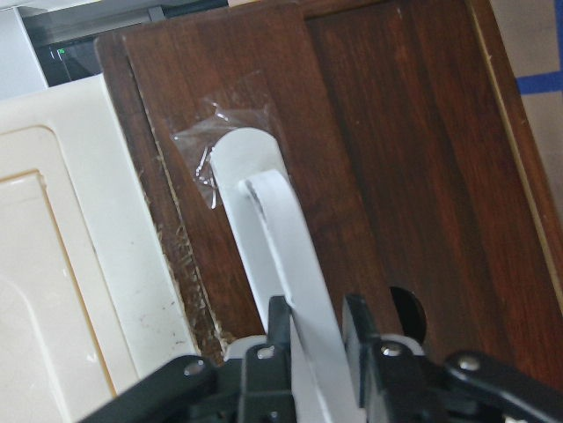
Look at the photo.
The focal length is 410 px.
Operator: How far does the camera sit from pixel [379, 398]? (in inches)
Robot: 3.6 inches from the camera.
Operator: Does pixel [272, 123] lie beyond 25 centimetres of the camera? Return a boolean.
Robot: False
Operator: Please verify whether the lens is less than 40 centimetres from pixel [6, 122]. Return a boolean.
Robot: True
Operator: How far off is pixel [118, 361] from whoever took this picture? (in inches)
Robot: The camera is 7.3 inches from pixel [118, 361].
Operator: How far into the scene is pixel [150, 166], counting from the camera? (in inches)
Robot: It's about 7.3 inches away.
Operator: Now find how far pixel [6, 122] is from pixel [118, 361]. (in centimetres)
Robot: The distance is about 11.7 centimetres.
